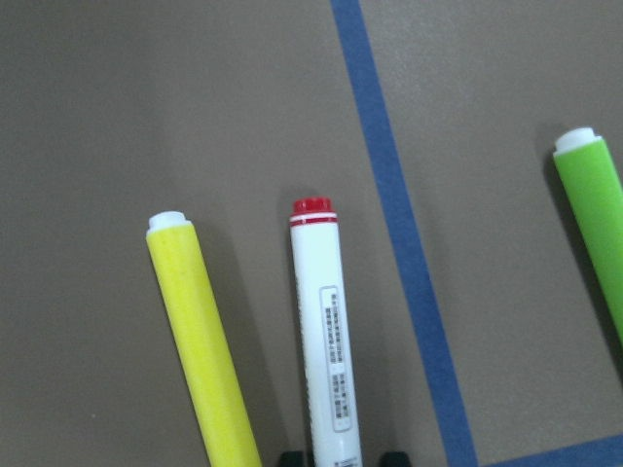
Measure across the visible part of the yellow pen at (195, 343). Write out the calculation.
True size ≈ 1.5 cm
Edge pixels: (178, 349), (224, 335)
Apparent size = √((224 − 178)² + (349 − 335)²) = 48 px
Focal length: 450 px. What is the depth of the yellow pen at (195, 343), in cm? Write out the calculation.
Depth = focal length × true size ÷ apparent size = 450 × 1.5 ÷ 48 = 14.1 cm
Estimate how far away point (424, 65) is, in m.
0.16
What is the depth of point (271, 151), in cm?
16.0
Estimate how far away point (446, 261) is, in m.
0.16
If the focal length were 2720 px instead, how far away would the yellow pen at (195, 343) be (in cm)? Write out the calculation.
Depth = focal length × true size ÷ apparent size = 2720 × 1.5 ÷ 48 = 85.0 cm
